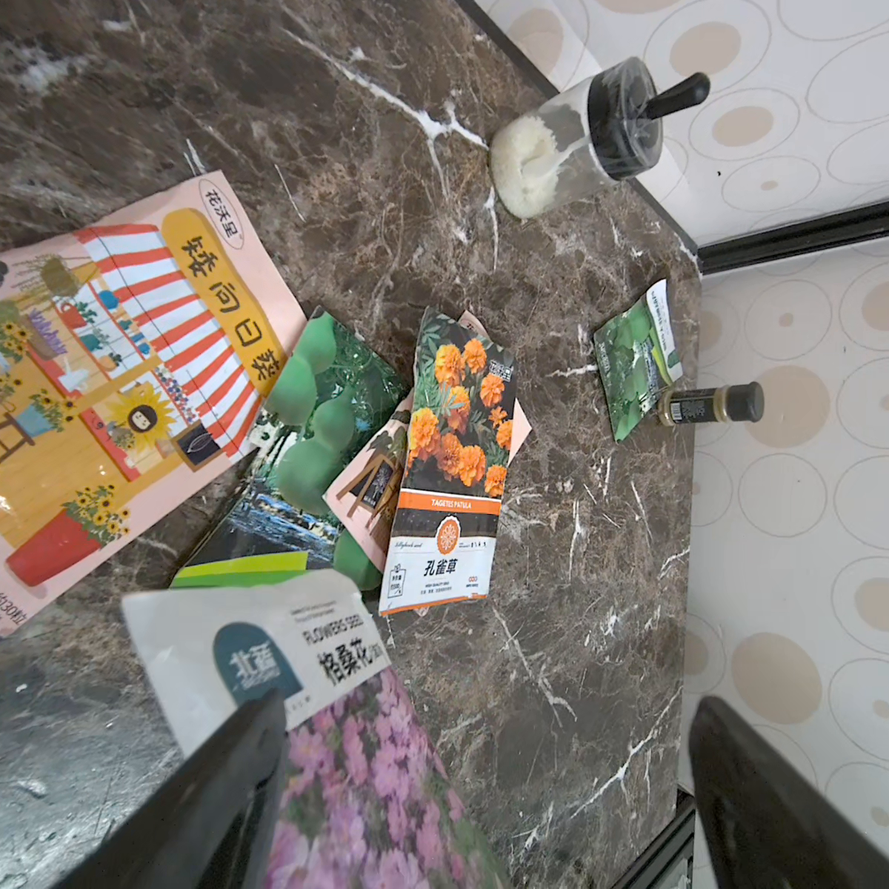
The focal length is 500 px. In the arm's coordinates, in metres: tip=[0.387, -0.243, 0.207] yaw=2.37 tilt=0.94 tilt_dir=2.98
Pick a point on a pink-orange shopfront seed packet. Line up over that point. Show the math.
Pink-orange shopfront seed packet: at (15, 399)
Where the gripper would land: (163, 570)
Error right in the picture ≈ -0.051 m
Error up in the picture ≈ 0.068 m
Picture right, in the arm's axes = (cos(yaw), sin(yaw)) = (cos(2.37), sin(2.37)) = (-0.717, 0.697)
Picture up, in the arm's axes = (-sin(yaw), cos(yaw)) = (-0.697, -0.717)
Move = error right × picture right + error up × picture up = -0.051 × (-0.717, 0.697) + 0.068 × (-0.697, -0.717) = (-0.011, -0.084) m
Goal = tip + move = (0.387, -0.243) + (-0.011, -0.084) = (0.376, -0.327) m
Distance to move = √((-0.011)² + (-0.084)²) = 0.085 m
Lined up before the move (within 0.02 m)? 0.085 ≥ 0.02, so no
